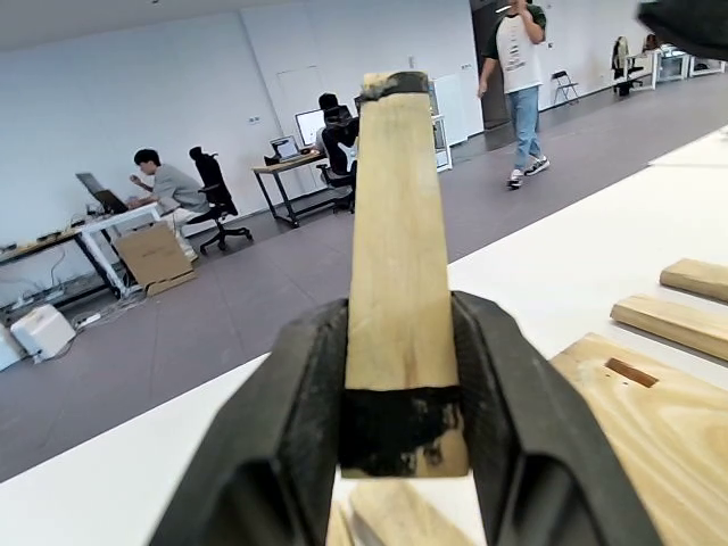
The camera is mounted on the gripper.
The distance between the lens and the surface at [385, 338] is 86 mm.
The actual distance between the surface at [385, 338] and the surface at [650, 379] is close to 263 mm.
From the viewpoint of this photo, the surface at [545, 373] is 62 mm away.
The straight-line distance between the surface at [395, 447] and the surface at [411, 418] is 7 mm.
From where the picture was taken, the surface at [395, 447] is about 77 mm away.
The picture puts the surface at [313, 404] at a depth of 63 mm.
